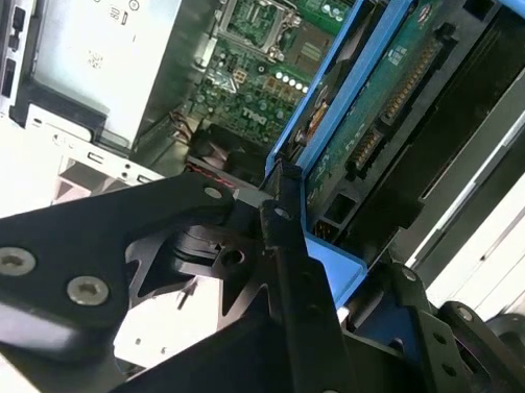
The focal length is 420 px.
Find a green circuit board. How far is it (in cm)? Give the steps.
Location: (355, 137)
Endpoints: (310, 211), (441, 1)
Size in pixels = sqrt((441 - 310)^2 + (211 - 1)^2) = 248 px
Physical size ≈ 7.2 cm
Distance = focal length * physical size / size in pixels = 420 * 7.2 / 248 = 12.2 cm
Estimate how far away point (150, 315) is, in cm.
59.5
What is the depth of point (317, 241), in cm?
12.7
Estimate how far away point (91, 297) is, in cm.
6.9
